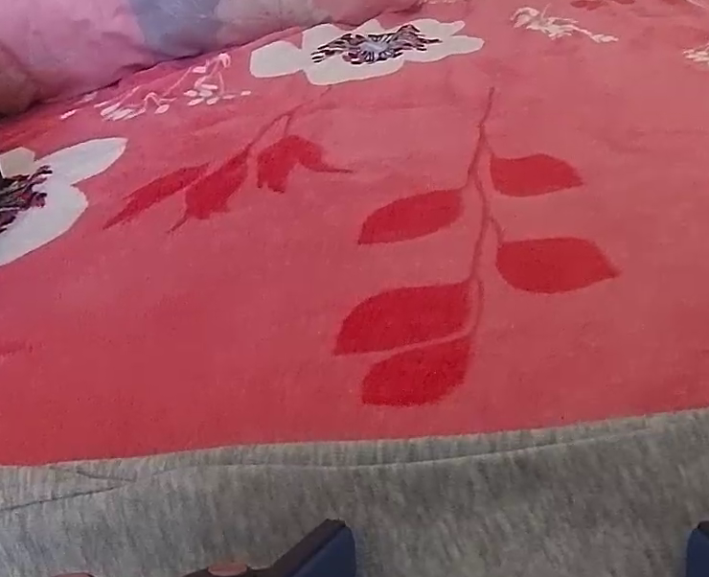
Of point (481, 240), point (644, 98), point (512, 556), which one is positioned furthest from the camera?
point (644, 98)

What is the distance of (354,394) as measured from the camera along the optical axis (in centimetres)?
22.8

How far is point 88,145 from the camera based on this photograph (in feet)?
1.763

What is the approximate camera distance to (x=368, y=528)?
0.508ft

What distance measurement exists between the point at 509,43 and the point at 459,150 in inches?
11.03

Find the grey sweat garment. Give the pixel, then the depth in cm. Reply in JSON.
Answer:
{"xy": [514, 511], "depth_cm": 15.5}

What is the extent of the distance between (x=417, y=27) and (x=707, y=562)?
0.715m

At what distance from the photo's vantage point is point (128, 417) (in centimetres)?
23.2

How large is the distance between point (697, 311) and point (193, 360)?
18.5 centimetres

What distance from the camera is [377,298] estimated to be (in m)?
0.278

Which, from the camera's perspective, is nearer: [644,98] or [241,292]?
[241,292]

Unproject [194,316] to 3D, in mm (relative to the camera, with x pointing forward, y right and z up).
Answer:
(287, -65, -10)

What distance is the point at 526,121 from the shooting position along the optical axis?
429 mm

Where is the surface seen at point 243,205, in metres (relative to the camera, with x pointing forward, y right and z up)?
(0.379, -0.060, 0.044)

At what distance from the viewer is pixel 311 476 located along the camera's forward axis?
0.166 meters

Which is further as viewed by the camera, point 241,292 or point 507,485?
point 241,292

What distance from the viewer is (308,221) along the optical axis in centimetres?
34.9

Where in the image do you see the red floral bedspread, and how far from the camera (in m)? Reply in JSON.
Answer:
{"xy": [514, 214], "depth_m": 0.324}

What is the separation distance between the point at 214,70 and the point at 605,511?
0.616 m
